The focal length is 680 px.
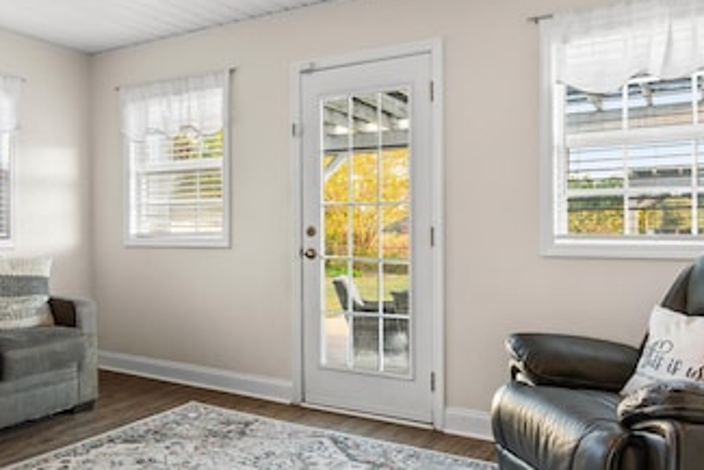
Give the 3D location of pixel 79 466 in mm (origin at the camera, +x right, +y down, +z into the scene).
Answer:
(-1249, 1064, 2946)

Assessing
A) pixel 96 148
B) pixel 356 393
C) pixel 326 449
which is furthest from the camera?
pixel 96 148

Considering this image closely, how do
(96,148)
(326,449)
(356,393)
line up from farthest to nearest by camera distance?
1. (96,148)
2. (356,393)
3. (326,449)

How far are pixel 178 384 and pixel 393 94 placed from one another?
96.5 inches

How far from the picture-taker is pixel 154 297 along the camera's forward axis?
4.88 m

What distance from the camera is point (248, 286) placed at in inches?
178

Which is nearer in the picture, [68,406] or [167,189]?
[68,406]

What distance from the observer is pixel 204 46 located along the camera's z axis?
4639mm

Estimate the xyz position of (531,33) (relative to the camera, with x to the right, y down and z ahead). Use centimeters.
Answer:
(89, -104, 374)

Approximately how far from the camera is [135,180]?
16.3 ft

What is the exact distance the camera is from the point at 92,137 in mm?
5096

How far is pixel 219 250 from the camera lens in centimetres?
462

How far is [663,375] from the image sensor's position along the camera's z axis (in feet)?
9.07

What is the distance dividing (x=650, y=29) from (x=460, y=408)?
2.11 metres

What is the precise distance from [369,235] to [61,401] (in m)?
2.04

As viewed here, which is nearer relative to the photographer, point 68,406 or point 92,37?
point 68,406

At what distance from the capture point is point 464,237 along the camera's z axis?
12.8ft

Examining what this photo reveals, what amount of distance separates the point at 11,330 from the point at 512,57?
124 inches

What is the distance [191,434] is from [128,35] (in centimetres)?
284

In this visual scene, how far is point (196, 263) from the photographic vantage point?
15.5 feet

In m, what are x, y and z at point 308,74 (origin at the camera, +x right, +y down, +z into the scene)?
(-0.29, -1.02, 4.31)

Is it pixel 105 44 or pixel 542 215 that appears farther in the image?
pixel 105 44

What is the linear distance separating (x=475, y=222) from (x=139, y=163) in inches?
99.8
